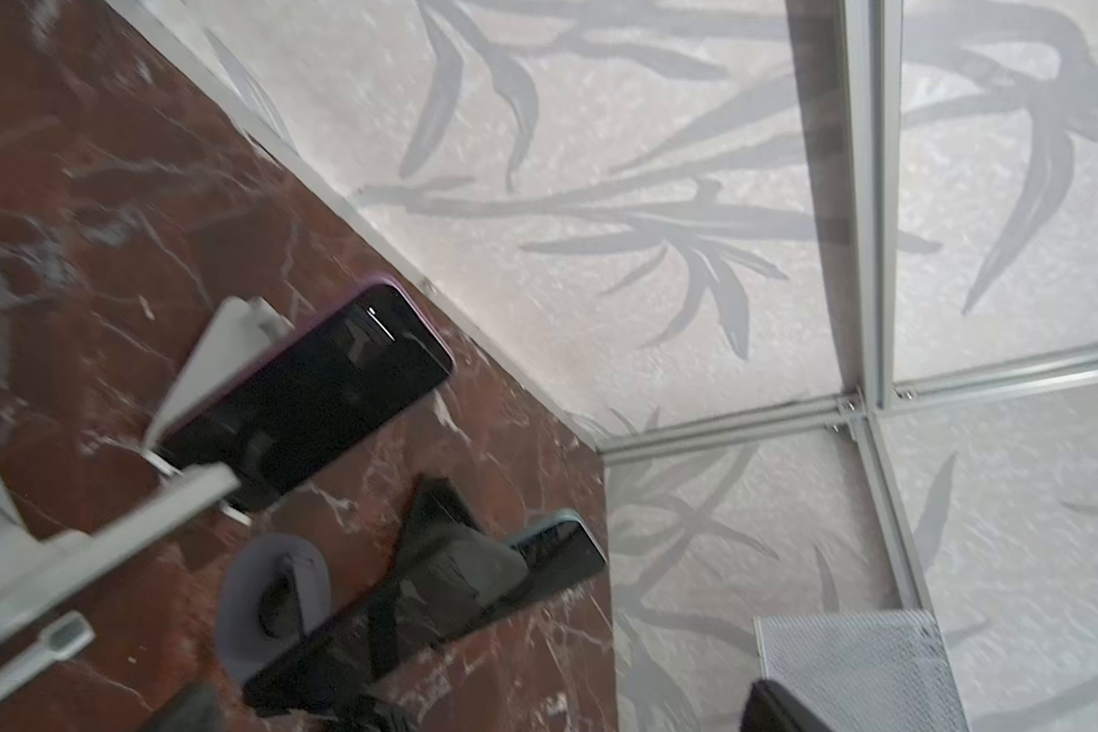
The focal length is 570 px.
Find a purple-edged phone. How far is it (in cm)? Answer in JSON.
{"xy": [363, 361], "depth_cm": 28.5}
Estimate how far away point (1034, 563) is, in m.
0.65
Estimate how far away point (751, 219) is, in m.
0.53
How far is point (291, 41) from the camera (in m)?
0.40
